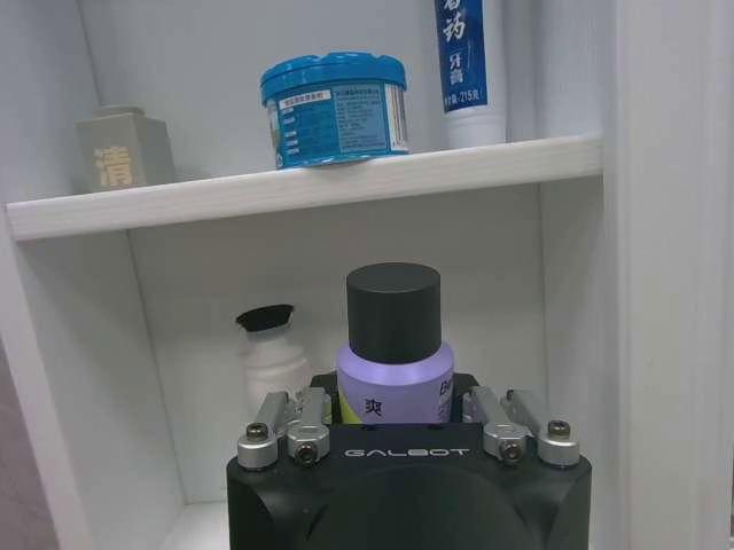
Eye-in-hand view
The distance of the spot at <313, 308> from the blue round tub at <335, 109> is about 139 millimeters.
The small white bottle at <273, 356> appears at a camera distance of 286 millimeters.
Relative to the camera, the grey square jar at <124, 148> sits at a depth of 233 millimeters.
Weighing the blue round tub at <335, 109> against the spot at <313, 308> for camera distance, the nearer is the blue round tub at <335, 109>.
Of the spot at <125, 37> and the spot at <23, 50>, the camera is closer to the spot at <23, 50>.
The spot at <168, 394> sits 304 millimeters from the camera.
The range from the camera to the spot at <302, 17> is 260 millimeters.
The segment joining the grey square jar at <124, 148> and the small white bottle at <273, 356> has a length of 146 millimeters.
